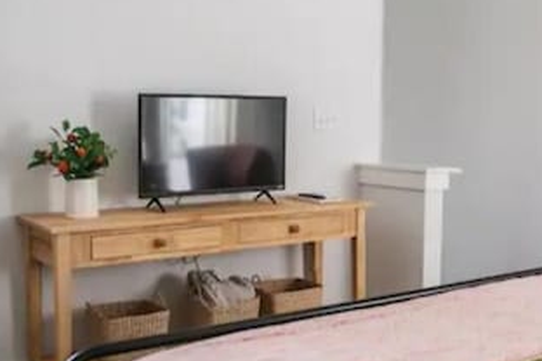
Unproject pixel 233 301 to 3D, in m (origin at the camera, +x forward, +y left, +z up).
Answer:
(3.61, 0.16, -0.54)

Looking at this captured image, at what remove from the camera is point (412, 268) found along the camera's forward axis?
4.16 meters

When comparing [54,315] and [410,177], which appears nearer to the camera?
[54,315]

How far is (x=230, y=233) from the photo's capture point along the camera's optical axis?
3.48 metres

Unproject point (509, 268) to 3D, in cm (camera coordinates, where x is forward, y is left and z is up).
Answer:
(478, -146, -54)

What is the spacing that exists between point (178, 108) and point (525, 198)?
2.22 metres

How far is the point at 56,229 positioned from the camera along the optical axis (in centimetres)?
306

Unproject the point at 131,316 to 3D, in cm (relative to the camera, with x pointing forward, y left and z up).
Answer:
(338, 57, -56)

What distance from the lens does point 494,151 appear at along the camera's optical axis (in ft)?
15.9

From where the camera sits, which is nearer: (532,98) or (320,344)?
(320,344)

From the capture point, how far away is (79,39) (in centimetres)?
356

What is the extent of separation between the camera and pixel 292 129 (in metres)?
4.21

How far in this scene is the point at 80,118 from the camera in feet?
11.7

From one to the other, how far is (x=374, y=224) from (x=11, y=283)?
74.4 inches

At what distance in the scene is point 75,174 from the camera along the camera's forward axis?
329 cm

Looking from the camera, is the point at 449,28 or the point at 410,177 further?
the point at 449,28

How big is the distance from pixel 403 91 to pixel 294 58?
160 cm

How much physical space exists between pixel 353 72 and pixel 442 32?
1097 mm

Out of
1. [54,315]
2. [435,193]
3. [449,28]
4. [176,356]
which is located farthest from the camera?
[449,28]

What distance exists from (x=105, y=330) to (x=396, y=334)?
1.66 meters

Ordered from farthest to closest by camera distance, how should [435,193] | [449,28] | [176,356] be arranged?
1. [449,28]
2. [435,193]
3. [176,356]

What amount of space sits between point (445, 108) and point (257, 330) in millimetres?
3443

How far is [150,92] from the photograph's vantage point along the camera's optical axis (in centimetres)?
370
